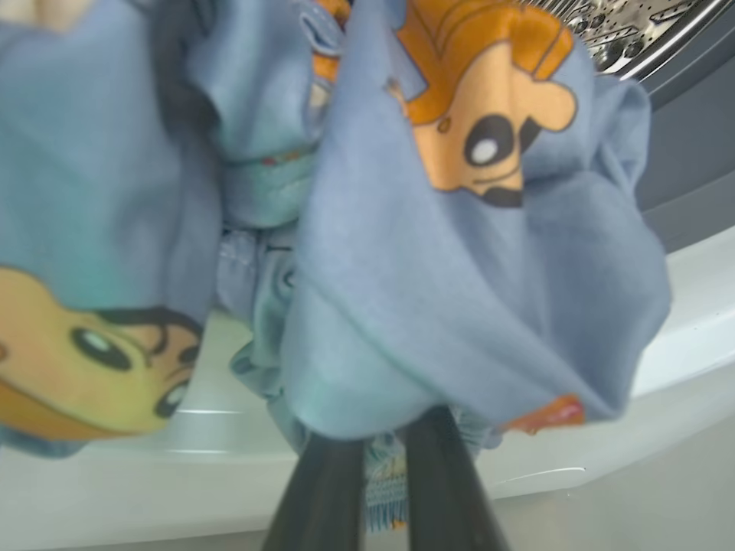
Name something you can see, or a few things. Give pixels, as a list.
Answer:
- clothes [442,306]

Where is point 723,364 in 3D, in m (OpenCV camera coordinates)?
(0.156, 0.040, 0.149)

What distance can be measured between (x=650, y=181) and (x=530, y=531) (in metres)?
0.383

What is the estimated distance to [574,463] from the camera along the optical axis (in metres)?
0.264

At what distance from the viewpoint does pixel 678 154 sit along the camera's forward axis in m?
0.111

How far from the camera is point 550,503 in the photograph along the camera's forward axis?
0.379m

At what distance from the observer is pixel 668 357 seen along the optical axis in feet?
0.514

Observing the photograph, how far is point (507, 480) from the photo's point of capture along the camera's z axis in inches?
10.70

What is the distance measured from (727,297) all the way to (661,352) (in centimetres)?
3.6

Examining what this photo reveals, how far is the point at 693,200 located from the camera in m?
0.104

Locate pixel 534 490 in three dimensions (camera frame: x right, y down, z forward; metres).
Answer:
(0.148, 0.192, 0.324)

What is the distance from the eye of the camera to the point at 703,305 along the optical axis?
13.9cm

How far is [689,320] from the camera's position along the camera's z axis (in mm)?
146
